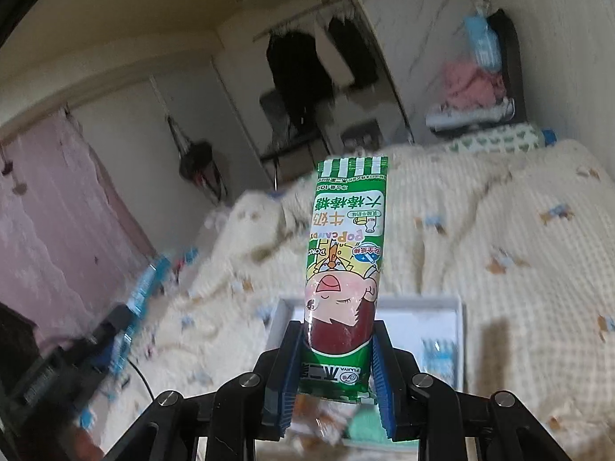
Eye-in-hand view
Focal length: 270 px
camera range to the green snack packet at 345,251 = 12 cm
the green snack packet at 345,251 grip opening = 3 cm
